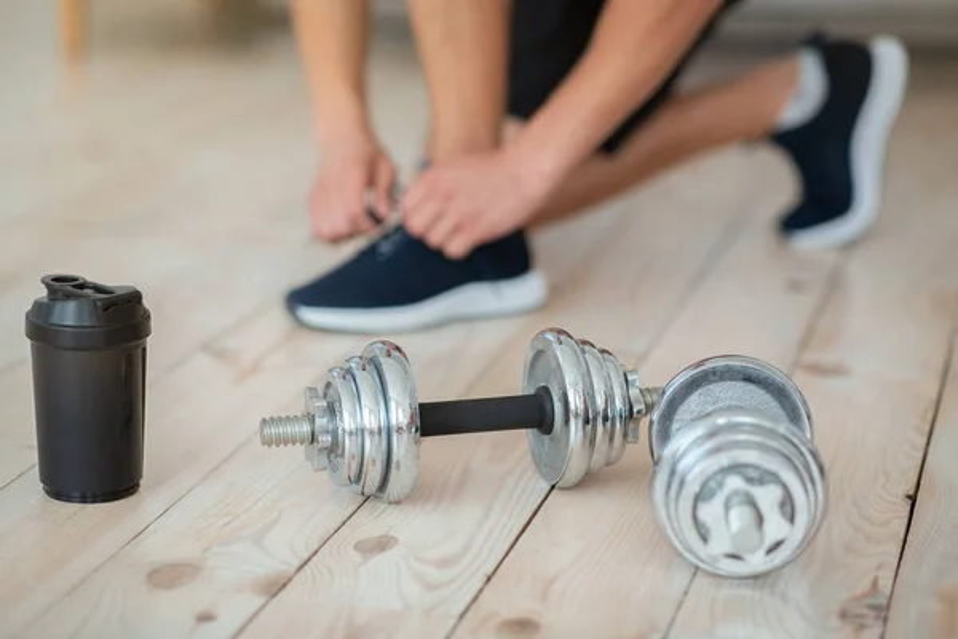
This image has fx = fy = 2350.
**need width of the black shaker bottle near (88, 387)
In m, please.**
about 0.096 m

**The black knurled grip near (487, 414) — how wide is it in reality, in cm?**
about 3.0 cm

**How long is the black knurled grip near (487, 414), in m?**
about 0.118 m

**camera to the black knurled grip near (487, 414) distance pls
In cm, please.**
about 212.1 cm

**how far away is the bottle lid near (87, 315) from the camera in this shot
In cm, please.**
about 201.6 cm

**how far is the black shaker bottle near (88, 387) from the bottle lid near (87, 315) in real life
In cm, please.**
about 6.7 cm

